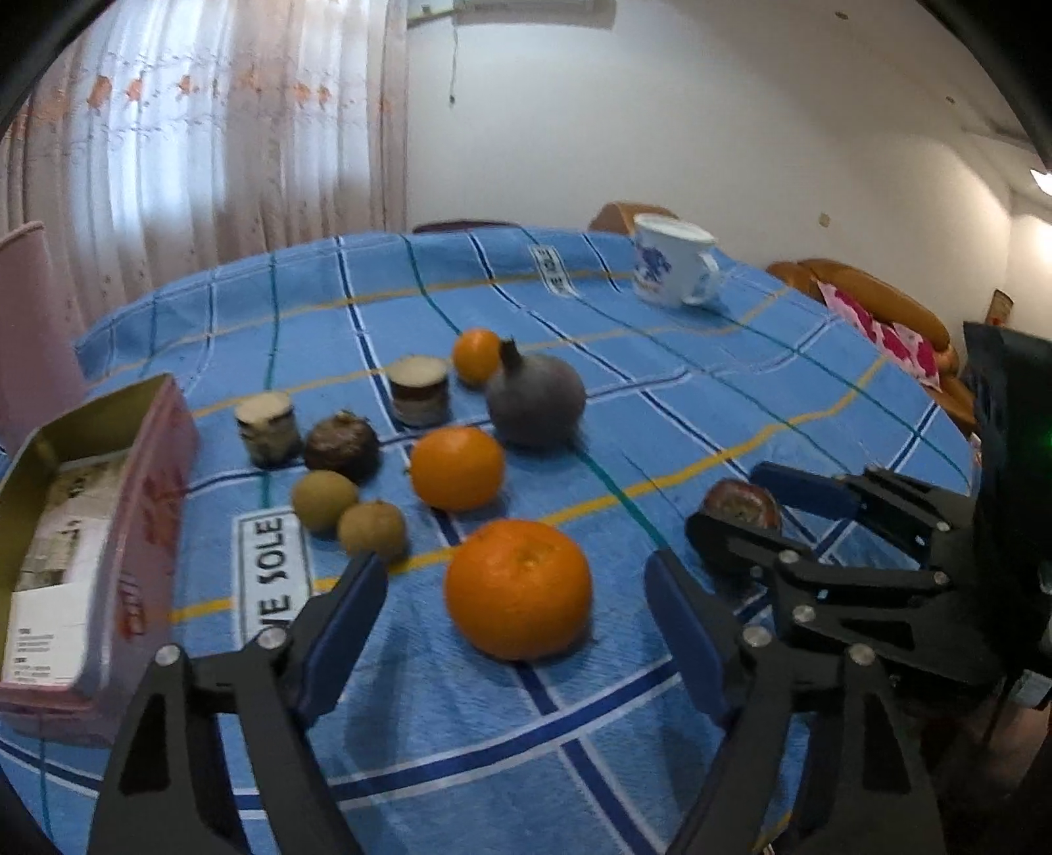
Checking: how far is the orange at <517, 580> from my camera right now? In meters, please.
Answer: roughly 0.109 m
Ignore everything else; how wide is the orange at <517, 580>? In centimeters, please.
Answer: roughly 4.5 cm
